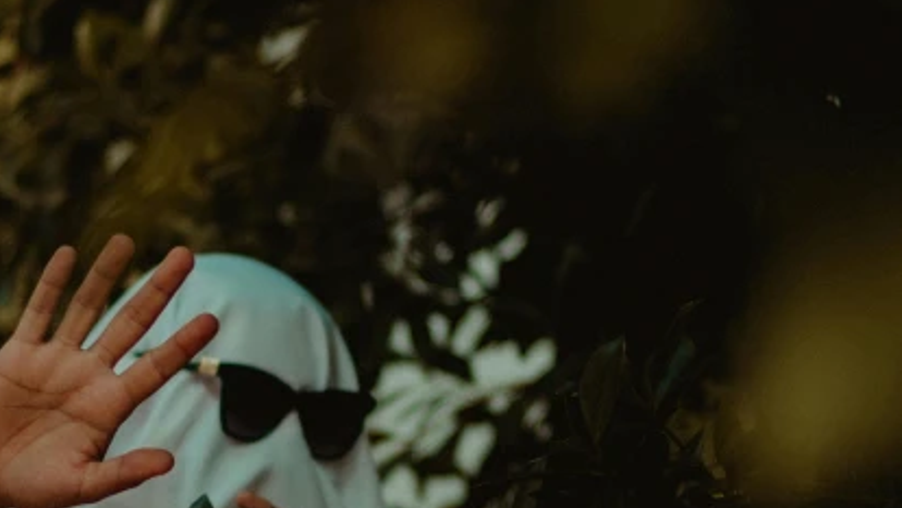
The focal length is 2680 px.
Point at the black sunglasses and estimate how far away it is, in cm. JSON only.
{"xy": [279, 400], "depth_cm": 207.1}
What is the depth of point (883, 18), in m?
1.093
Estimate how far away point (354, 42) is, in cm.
113.5
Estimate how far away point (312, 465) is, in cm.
208.0
